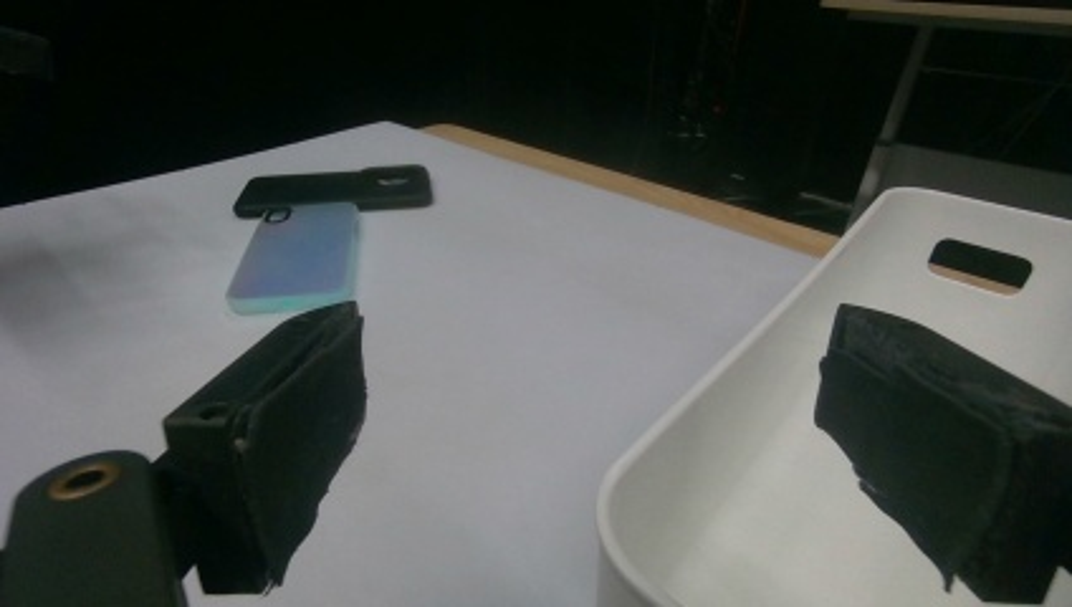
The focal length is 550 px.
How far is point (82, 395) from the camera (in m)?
0.277
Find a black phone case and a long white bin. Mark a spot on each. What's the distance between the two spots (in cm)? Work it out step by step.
Black phone case: pixel (329, 190), depth ≈ 48.1 cm
Long white bin: pixel (762, 456), depth ≈ 24.6 cm
Gap in the image plane ≈ 32.7 cm
Depth gap = 48.1 − 24.6 = 23.5 cm
Distance = √(gap in the image plane² + depth gap²) = √(32.7² + 23.5²) = 40.3 cm
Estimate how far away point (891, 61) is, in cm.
147.6
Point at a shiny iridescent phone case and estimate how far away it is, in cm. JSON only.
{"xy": [302, 254], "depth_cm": 38.8}
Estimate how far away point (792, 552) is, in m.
0.211
